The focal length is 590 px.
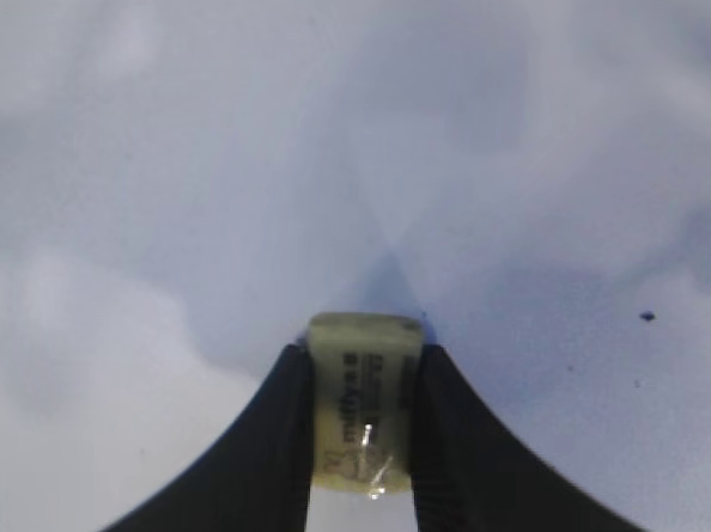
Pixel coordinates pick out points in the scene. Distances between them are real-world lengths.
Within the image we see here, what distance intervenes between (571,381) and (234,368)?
0.07 meters

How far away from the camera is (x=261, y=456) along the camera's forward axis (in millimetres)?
80

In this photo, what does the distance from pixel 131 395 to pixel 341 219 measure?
0.06 metres

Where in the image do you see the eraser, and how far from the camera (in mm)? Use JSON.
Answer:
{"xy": [360, 419], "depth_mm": 109}

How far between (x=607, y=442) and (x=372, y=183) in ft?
0.23

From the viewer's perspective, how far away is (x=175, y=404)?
125 mm

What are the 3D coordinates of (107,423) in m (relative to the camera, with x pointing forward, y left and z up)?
(0.128, 0.053, -0.033)

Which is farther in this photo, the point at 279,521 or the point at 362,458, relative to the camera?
the point at 362,458

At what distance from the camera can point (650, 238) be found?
10.3 centimetres

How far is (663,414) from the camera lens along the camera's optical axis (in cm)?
11.6

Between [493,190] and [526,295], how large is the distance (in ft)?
0.07

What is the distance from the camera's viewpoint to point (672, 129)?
0.315 ft

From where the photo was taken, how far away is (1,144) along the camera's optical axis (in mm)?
107

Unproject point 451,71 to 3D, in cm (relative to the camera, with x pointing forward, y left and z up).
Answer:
(9.5, -1.6, 3.2)

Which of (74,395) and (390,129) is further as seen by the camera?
(74,395)

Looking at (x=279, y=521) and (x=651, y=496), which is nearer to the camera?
(x=279, y=521)

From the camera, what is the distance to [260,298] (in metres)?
0.11

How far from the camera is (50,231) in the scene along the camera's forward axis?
0.369ft
